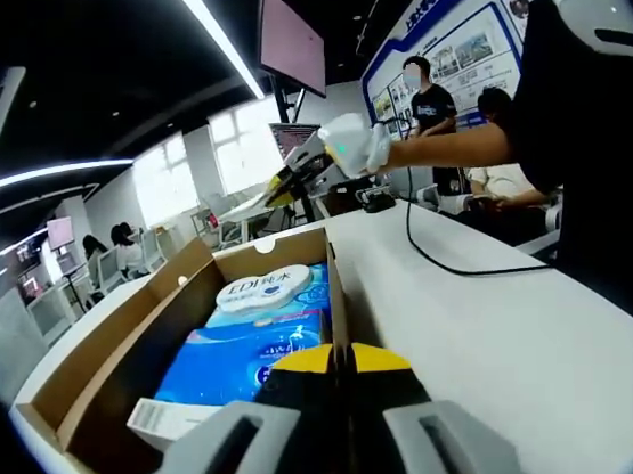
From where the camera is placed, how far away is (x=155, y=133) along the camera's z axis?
346.5cm

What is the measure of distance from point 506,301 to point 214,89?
4151mm

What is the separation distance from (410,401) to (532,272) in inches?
10.43

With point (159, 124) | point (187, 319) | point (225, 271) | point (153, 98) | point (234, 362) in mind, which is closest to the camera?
point (234, 362)

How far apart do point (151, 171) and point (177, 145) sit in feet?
2.60

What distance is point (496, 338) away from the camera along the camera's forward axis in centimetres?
14.9

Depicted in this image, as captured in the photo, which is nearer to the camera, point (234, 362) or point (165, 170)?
point (234, 362)

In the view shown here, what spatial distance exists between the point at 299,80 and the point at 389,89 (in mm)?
2702

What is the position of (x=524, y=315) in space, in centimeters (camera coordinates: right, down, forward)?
(19.5, 7.4, 15.4)

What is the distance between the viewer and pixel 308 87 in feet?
2.89

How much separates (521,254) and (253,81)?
140.68 inches

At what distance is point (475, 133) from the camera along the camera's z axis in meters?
0.32

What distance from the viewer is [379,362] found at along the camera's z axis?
0.09 m

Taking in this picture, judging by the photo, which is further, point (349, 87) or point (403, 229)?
point (349, 87)

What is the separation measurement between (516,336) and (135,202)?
18.479 feet

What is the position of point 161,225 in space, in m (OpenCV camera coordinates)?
(-3.201, -0.259, 4.193)

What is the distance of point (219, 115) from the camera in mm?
3856

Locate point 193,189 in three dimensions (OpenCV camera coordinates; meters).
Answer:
(-2.395, -0.916, 4.157)

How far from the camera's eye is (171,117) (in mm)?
3245

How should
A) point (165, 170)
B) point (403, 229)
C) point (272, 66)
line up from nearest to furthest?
1. point (403, 229)
2. point (272, 66)
3. point (165, 170)

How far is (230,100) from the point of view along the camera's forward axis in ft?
11.78

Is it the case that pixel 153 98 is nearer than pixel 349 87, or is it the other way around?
pixel 153 98

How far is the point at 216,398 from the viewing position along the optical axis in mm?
112
